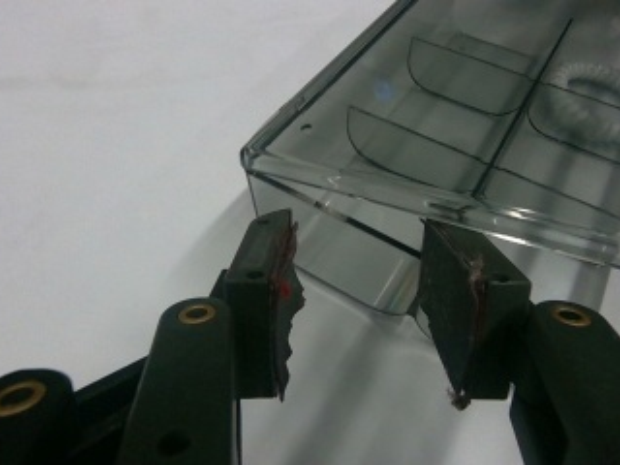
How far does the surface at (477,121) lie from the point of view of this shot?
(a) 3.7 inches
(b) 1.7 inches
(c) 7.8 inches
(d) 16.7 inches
(c) 7.8 inches
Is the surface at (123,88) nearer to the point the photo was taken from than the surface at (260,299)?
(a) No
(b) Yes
(a) No
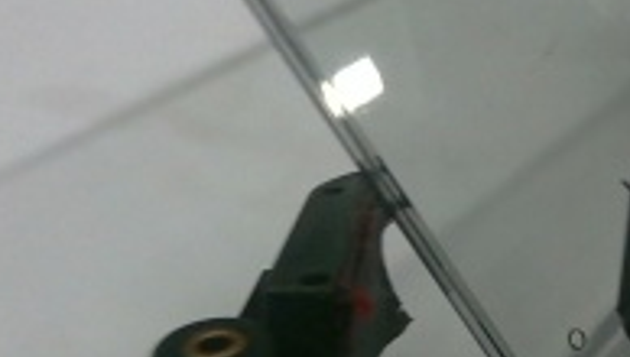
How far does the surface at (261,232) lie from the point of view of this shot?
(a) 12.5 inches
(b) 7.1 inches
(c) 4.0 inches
(b) 7.1 inches
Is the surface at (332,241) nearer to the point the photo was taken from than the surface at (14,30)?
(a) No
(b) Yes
(b) Yes
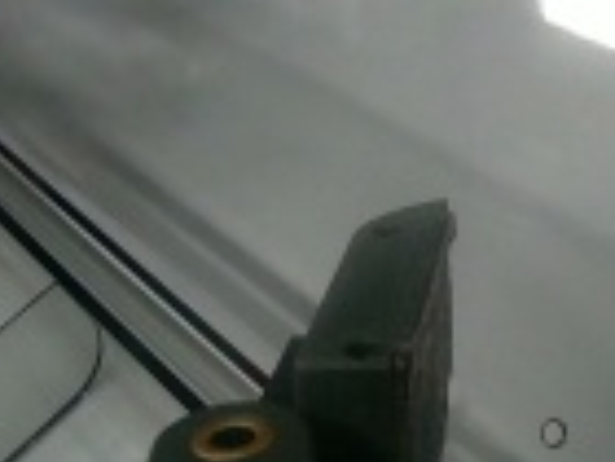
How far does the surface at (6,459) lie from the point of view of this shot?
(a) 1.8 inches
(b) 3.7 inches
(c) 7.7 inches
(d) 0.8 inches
(c) 7.7 inches
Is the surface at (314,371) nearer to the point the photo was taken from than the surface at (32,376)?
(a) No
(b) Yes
(b) Yes
